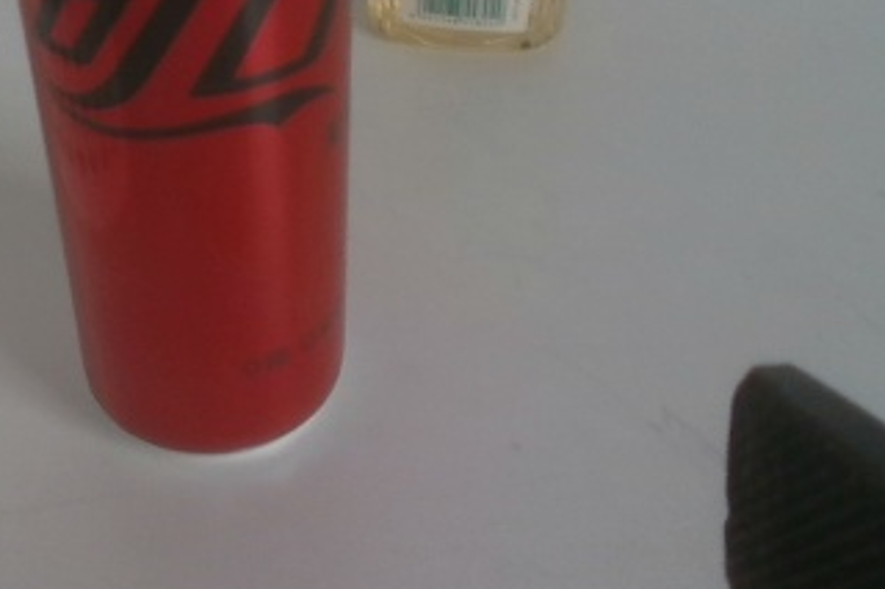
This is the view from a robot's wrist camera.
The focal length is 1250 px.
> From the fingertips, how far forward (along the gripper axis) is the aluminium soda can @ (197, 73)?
I'd say 8.1 cm.
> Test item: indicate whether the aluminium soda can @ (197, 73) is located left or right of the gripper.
Easy: left.
